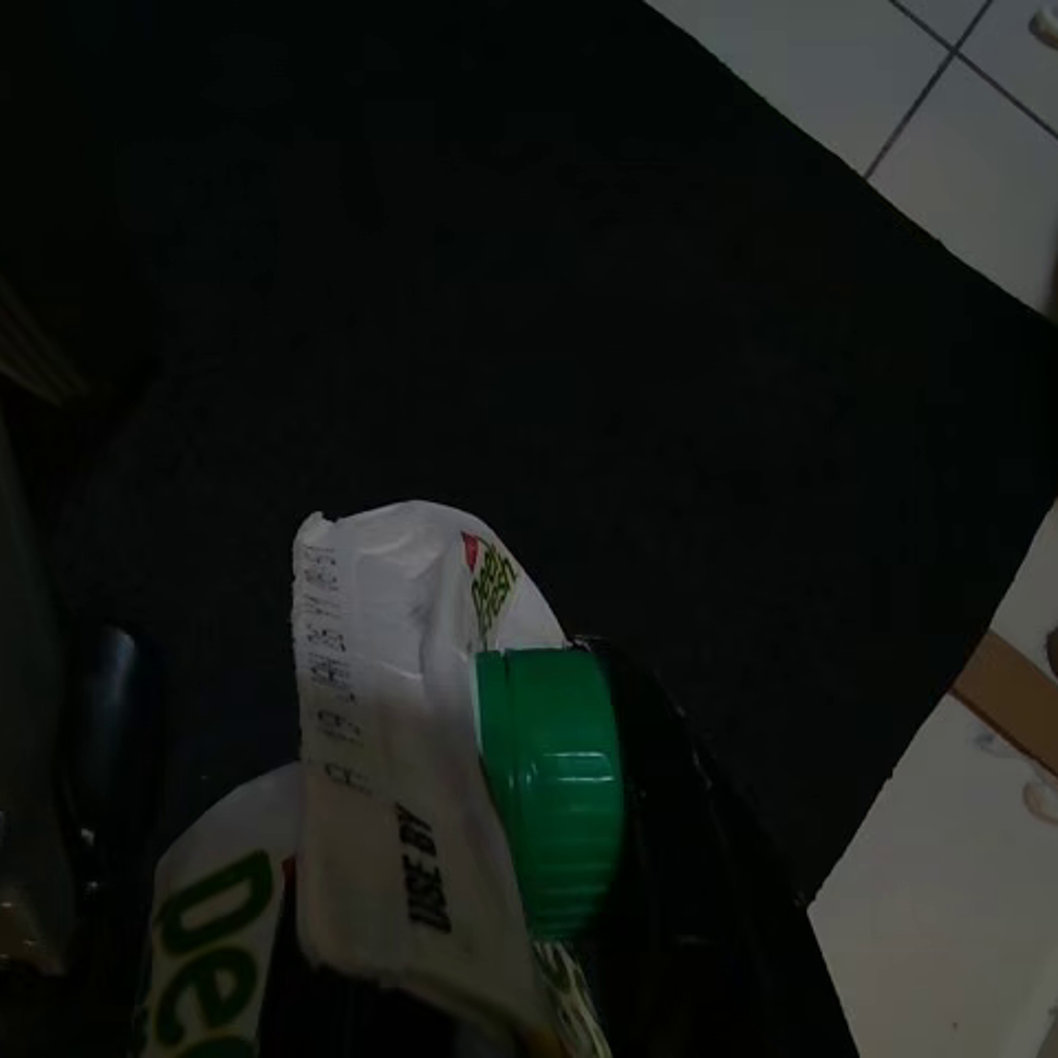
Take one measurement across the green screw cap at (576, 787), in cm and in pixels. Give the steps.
Real size ≈ 1.0 cm
Edges: (494, 803), (622, 779)
Size in the image = √((622 - 494)² + (803 - 779)²) = 130 px
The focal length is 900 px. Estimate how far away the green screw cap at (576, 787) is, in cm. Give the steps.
Depth = focal length × real size / size in the image = 900 × 1.0 / 130 = 6.9 cm
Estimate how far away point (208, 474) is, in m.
0.53
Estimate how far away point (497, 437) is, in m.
0.56
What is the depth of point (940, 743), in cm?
55.9
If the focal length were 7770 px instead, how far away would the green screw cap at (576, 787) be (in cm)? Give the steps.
Depth = focal length × real size / size in the image = 7770 × 1.0 / 130 = 59.8 cm
